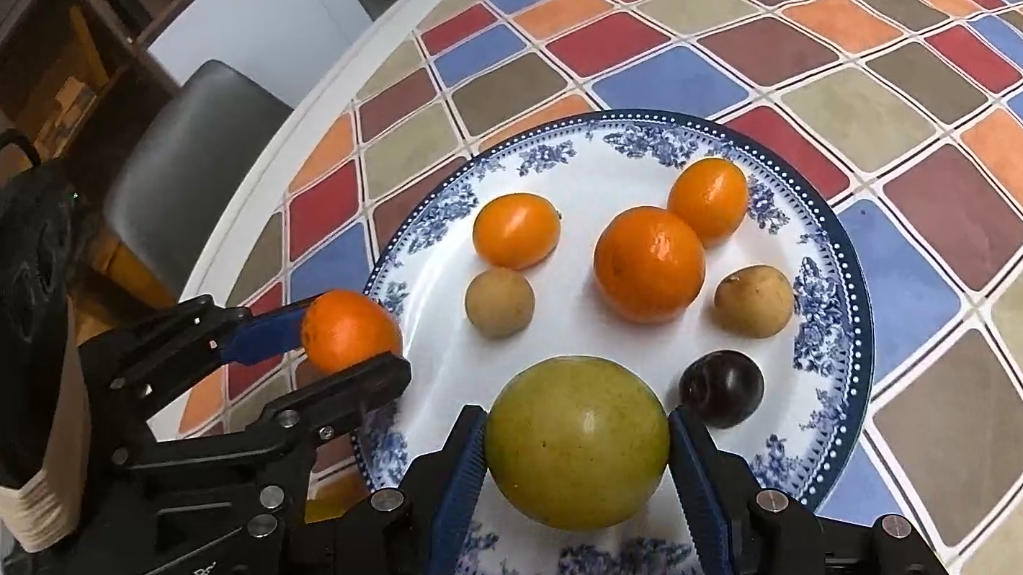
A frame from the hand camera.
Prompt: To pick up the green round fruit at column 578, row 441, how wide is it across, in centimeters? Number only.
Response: 4.6

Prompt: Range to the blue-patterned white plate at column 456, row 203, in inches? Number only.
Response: 8.4

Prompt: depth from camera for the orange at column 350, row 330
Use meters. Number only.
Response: 0.134

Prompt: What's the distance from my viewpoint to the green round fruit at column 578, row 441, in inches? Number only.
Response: 3.8

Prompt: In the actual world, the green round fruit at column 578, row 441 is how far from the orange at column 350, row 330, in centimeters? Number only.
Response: 8.7

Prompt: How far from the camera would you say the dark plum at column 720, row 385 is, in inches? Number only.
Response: 5.0

